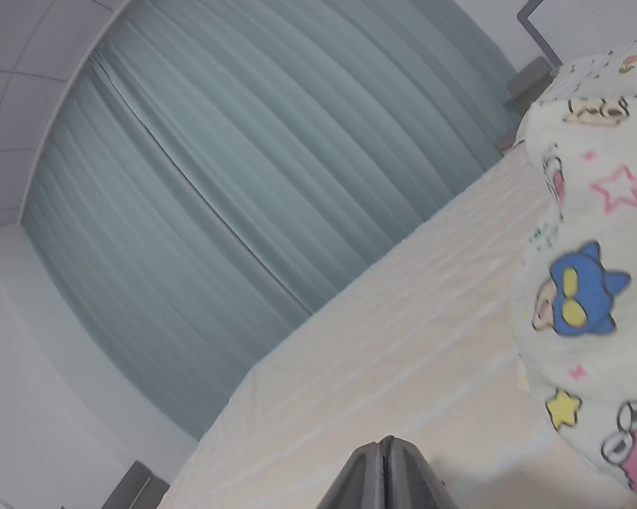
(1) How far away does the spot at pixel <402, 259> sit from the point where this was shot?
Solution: 0.73 m or so.
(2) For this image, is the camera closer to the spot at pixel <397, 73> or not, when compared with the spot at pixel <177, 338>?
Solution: Yep.
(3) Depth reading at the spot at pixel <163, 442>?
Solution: It's roughly 1.74 m from the lens.
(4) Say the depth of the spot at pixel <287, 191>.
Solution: About 1.42 m from the camera.
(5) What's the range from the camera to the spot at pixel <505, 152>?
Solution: Roughly 1.11 m.
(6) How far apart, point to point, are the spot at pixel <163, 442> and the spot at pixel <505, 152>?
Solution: 3.05 m
